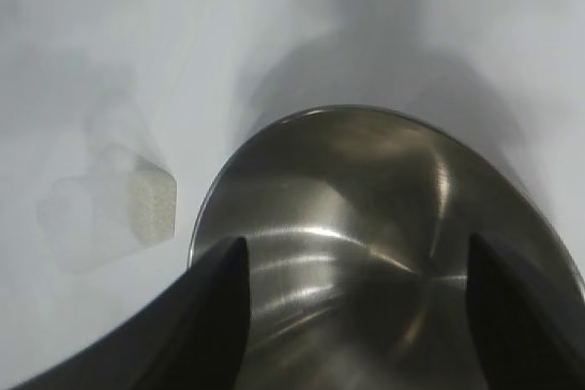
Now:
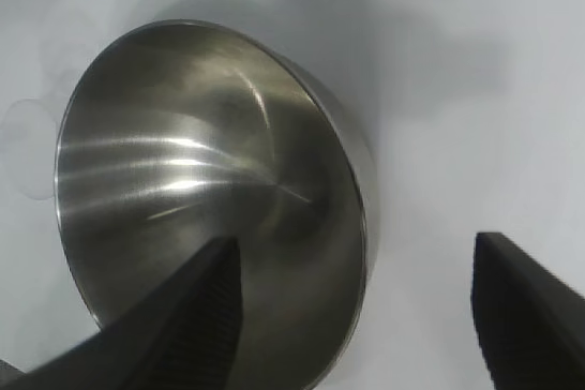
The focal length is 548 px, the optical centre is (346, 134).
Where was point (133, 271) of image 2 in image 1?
hidden
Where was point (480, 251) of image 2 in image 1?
on the gripper
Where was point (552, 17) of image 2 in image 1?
[560, 74]
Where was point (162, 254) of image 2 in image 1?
hidden
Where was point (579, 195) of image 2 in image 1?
out of view
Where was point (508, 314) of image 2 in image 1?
on the gripper
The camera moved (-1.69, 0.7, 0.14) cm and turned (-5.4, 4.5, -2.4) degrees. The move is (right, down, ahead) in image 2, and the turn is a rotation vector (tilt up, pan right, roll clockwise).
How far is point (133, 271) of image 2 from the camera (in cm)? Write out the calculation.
In image 1: hidden, so can't triangulate
Estimated depth ≈ 30.0 cm
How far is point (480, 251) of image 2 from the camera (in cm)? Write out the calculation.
In image 1: it moves with the camera, so can't triangulate
Estimated depth ≈ 11.3 cm
